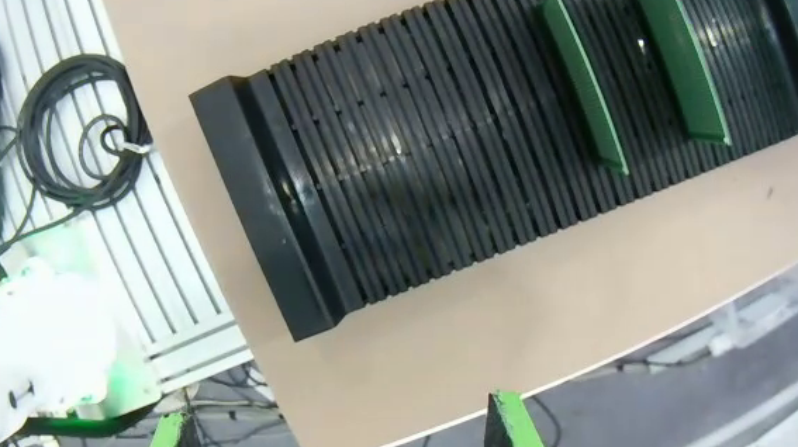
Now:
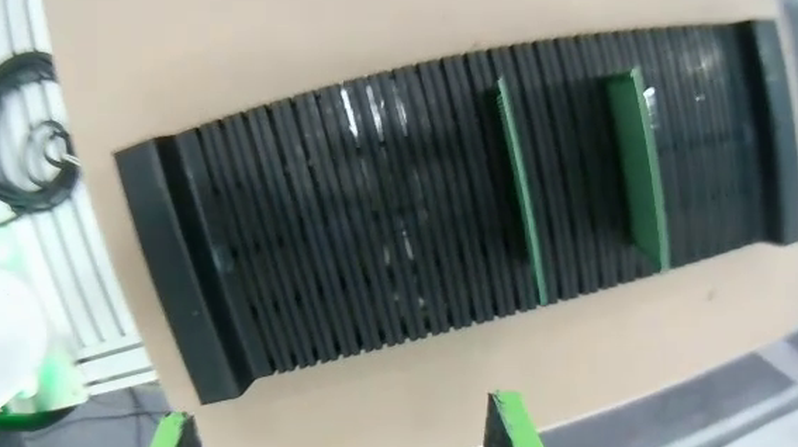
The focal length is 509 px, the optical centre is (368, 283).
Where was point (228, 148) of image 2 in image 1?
[301, 86]
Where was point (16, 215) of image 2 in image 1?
[75, 213]
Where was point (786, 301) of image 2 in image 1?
out of view
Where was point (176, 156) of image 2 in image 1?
[252, 97]
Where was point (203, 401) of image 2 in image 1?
[296, 338]
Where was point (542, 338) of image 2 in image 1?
[625, 247]
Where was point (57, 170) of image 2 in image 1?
[116, 161]
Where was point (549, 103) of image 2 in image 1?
[591, 16]
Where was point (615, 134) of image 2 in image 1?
[656, 38]
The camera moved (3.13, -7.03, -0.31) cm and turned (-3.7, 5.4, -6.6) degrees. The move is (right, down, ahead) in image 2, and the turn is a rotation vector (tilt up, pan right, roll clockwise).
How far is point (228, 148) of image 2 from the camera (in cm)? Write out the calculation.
Same point in image 1: (301, 86)
Lens distortion: too large to triangulate
Depth by eye ≈ 30.4 cm
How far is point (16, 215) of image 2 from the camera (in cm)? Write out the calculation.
Same point in image 1: (75, 213)
Lens distortion: too large to triangulate
Depth by eye ≈ 45.8 cm
